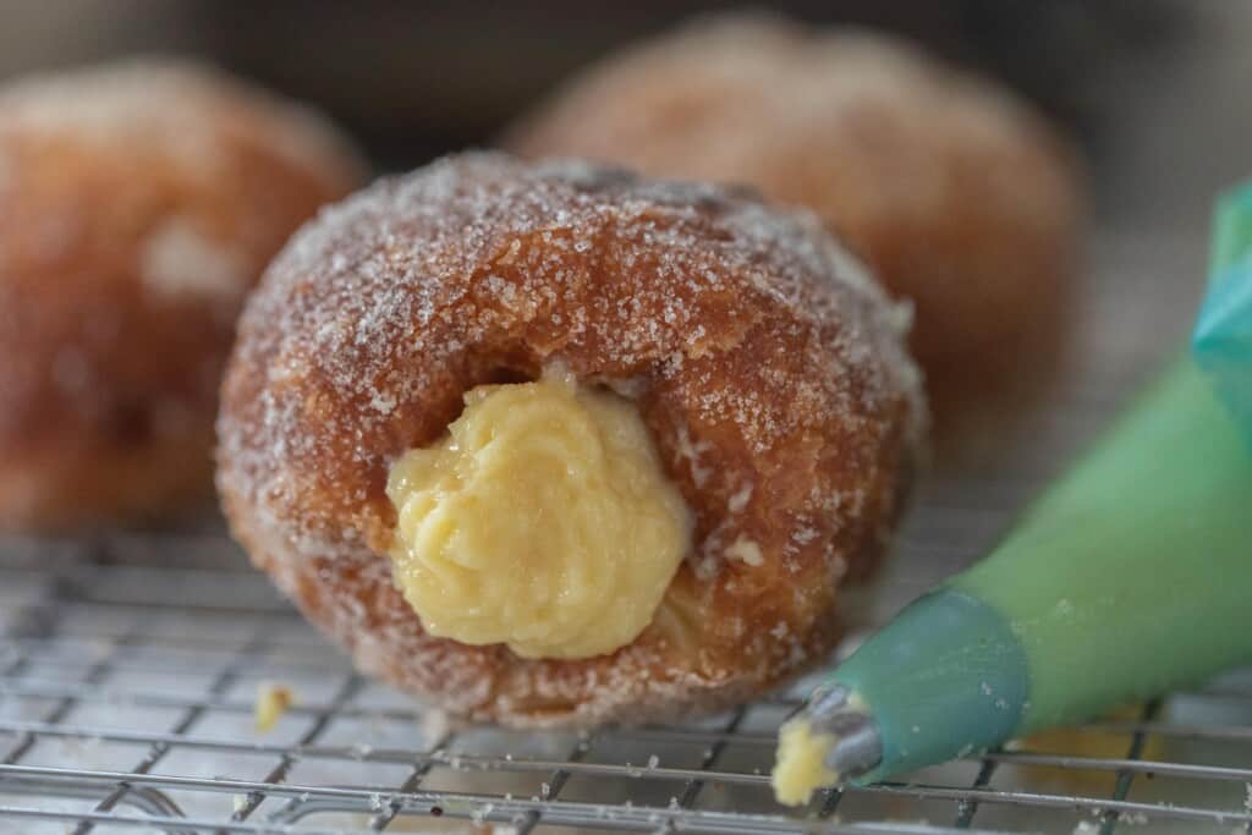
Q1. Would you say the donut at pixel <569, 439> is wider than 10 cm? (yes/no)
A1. no

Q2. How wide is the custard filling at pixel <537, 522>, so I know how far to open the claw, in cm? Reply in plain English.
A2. The breadth of the custard filling at pixel <537, 522> is about 3.1 cm.

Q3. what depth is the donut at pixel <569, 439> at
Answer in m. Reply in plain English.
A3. Seen from the camera, the donut at pixel <569, 439> lies at a depth of 0.247 m.

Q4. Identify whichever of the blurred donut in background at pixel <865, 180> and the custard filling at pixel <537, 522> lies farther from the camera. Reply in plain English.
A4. Comparing the blurred donut in background at pixel <865, 180> with the custard filling at pixel <537, 522>, the object at greater depth is the blurred donut in background.

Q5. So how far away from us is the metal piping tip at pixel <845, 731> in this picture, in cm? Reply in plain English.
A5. The camera sees the metal piping tip at pixel <845, 731> at a depth of 23.9 cm.

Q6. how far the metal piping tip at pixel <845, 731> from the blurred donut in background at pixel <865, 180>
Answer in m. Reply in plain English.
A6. Taking depth into account, the metal piping tip at pixel <845, 731> and the blurred donut in background at pixel <865, 180> are 0.124 m apart.

